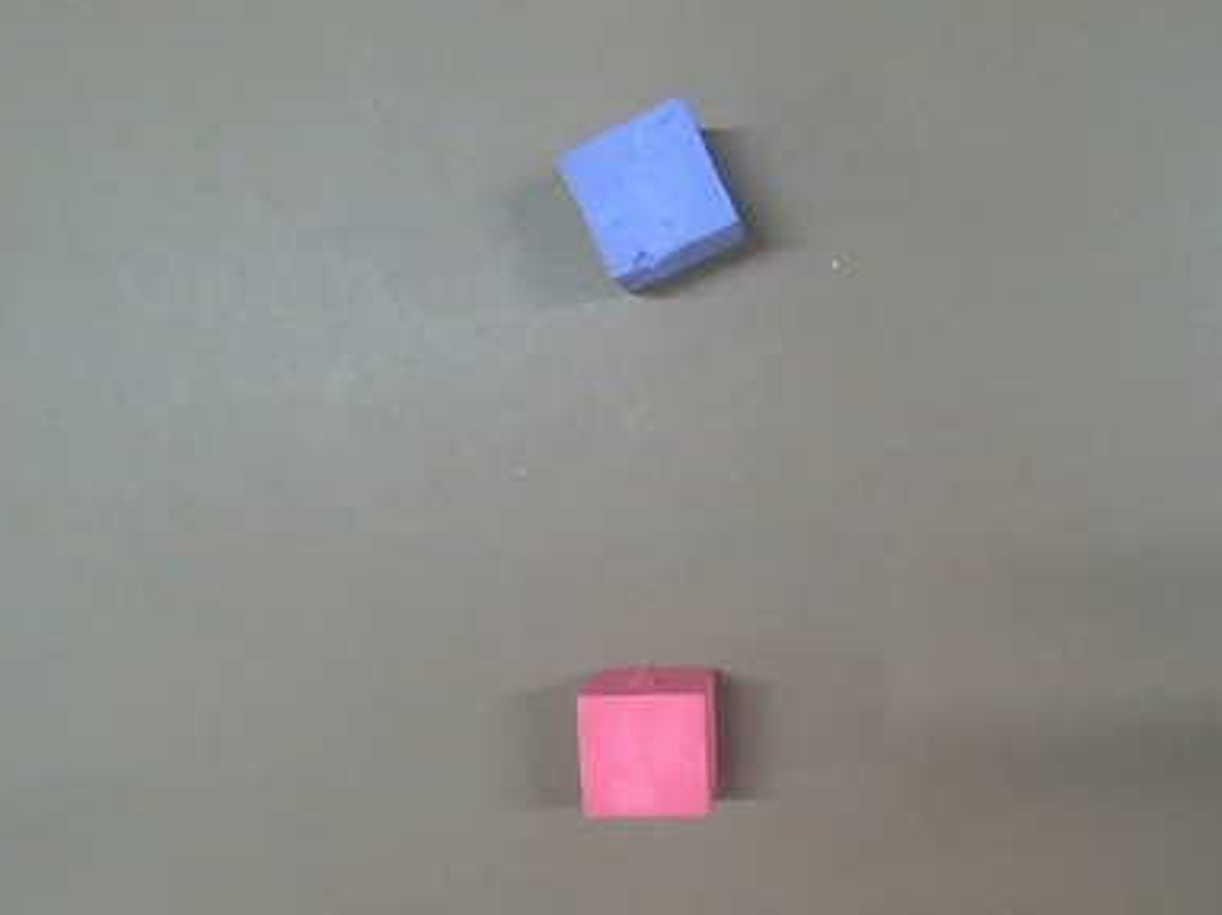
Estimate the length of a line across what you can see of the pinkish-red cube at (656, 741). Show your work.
Physical span ≈ 6.3 cm
Opposite edges: (579, 741), (713, 741)
Apparent span = 713 - 579 = 134 px
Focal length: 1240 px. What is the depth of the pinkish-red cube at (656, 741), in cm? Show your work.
Distance from the camera = focal length · physical span / apparent span = 1240 · 6.3 / 134 = 58.3 cm
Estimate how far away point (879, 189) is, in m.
0.590
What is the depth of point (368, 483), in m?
0.623
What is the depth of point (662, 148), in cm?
53.3
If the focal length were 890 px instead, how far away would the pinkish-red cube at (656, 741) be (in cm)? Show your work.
Distance from the camera = focal length · physical span / apparent span = 890 · 6.3 / 134 = 41.8 cm
